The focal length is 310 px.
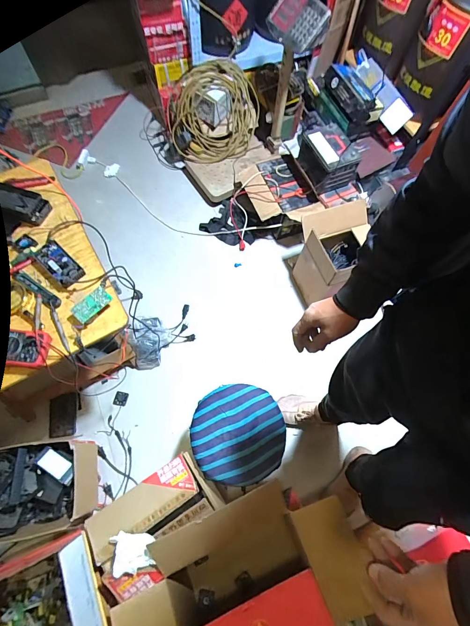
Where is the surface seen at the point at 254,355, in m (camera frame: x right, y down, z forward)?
(0.087, 0.188, 1.352)

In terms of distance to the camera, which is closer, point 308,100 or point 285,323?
point 285,323

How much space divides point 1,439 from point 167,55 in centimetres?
167.6

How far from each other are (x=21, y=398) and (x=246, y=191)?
1.229 meters

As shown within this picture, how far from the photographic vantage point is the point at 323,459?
122.5 cm

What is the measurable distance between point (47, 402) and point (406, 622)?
1.211 metres

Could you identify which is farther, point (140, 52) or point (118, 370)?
point (140, 52)

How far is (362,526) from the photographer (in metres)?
1.056

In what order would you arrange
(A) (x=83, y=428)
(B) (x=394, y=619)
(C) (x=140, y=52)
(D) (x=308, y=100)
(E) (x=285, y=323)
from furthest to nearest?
(C) (x=140, y=52)
(D) (x=308, y=100)
(E) (x=285, y=323)
(A) (x=83, y=428)
(B) (x=394, y=619)

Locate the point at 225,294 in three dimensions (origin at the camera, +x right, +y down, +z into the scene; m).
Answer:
(-0.042, -0.083, 1.426)

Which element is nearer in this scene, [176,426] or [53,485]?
[53,485]

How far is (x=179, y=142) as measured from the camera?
144.6 cm

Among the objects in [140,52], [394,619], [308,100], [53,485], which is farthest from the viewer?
[140,52]

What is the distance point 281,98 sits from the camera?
4.649ft

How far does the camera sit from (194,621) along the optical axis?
2.678 ft

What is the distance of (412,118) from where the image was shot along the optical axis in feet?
4.557

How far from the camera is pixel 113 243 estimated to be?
55.70 inches

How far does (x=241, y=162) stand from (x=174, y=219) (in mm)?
442

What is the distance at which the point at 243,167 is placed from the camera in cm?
152.6

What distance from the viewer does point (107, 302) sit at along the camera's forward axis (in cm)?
77.8

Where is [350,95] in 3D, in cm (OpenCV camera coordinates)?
(51.3, -96.4, 136.5)

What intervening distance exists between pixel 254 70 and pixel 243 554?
6.839 ft

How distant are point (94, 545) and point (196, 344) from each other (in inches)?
28.71
